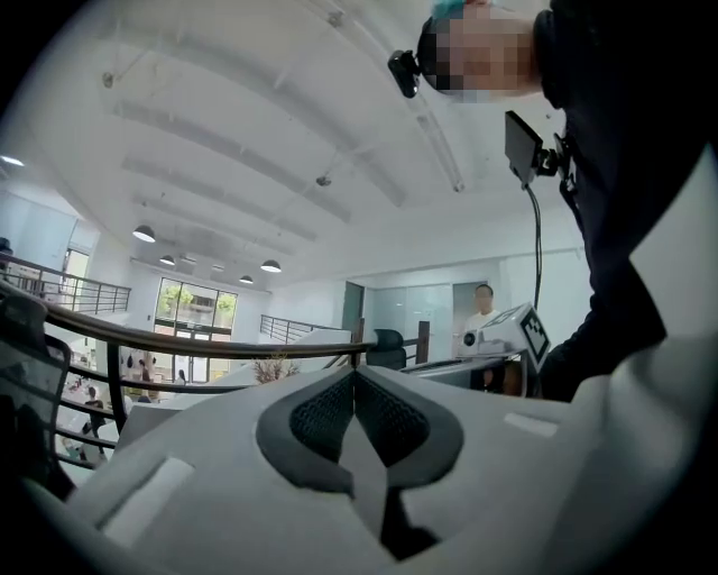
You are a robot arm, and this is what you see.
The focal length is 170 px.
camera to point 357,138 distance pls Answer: about 1995 millimeters
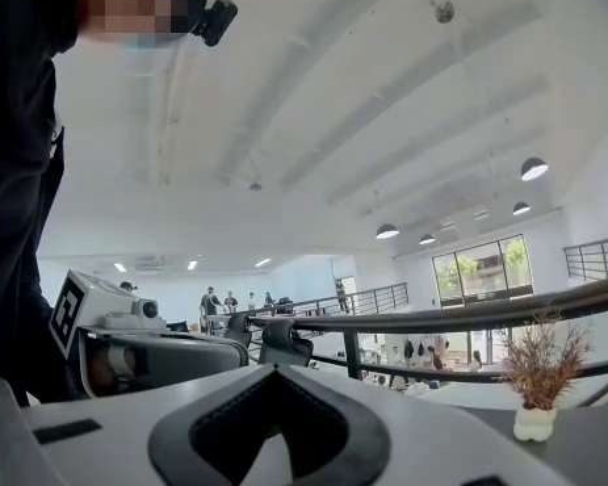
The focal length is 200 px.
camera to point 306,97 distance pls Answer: about 2502 millimeters
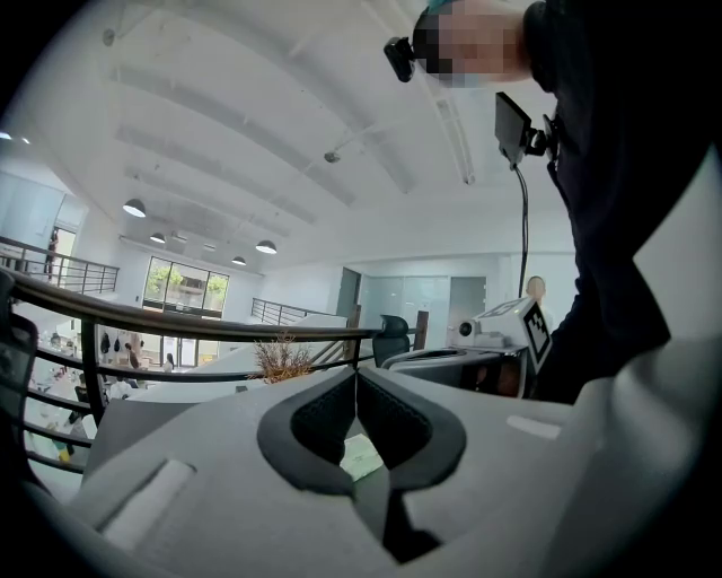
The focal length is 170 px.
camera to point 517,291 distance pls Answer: about 1733 millimeters
